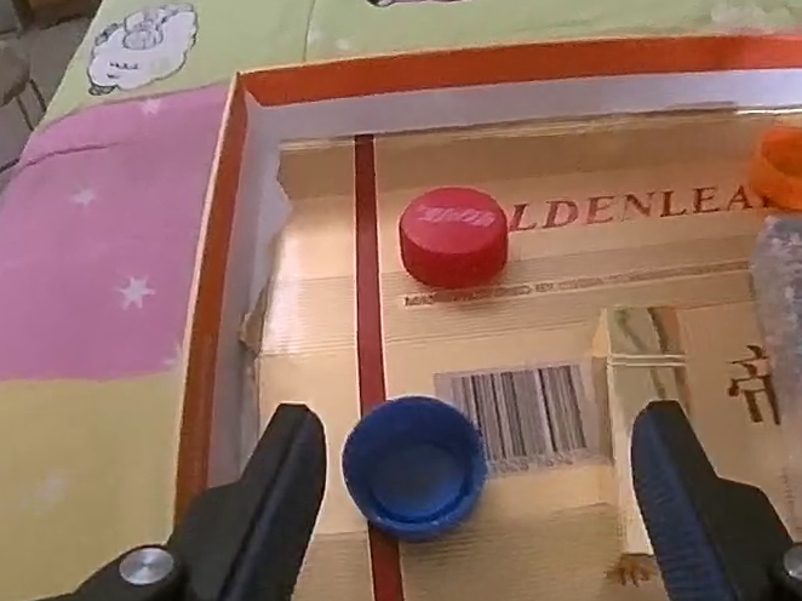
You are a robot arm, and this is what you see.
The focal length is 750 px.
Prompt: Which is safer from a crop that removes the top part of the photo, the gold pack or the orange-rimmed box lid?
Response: The gold pack.

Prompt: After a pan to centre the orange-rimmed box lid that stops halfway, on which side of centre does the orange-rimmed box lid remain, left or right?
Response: Left.

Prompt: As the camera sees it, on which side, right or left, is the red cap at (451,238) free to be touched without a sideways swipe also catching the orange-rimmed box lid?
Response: Right.

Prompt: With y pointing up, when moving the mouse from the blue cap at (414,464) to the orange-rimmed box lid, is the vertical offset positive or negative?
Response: Positive.

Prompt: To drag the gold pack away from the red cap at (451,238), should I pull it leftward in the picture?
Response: No.

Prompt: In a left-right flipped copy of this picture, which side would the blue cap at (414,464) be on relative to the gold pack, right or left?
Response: Right.

